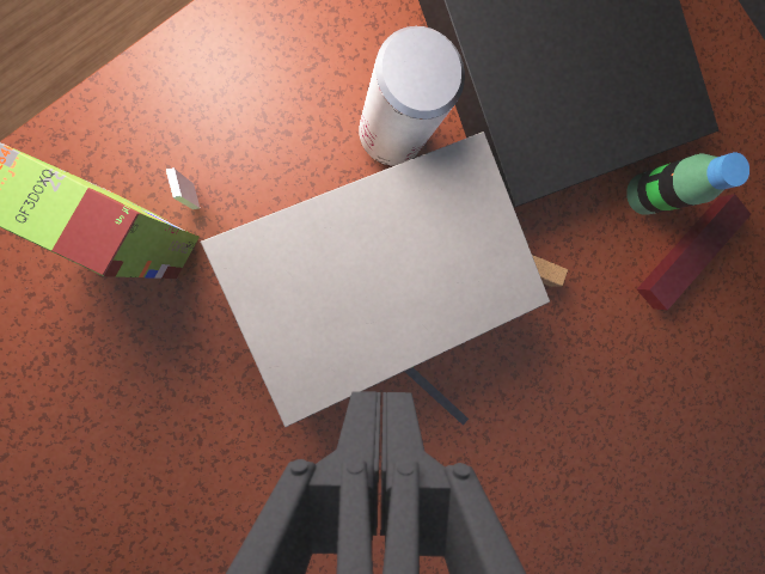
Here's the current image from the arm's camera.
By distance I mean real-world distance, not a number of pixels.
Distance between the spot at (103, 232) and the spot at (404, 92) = 216 millimeters
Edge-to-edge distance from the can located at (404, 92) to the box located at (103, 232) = 179 millimeters
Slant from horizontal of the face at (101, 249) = 0 deg
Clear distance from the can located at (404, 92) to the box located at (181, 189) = 164 millimeters
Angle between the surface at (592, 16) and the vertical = 90 deg
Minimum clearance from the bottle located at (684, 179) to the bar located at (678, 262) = 46 millimeters
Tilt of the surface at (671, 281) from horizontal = 0 deg
